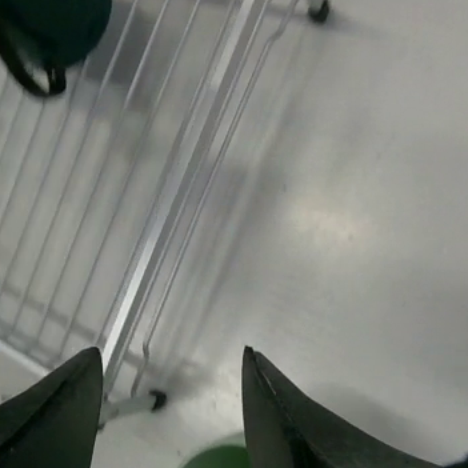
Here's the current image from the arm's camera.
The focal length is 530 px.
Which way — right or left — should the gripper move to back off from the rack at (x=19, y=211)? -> right
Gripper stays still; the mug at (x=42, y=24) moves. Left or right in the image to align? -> right
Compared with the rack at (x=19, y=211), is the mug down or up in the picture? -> up
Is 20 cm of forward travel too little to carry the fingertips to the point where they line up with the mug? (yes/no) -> yes
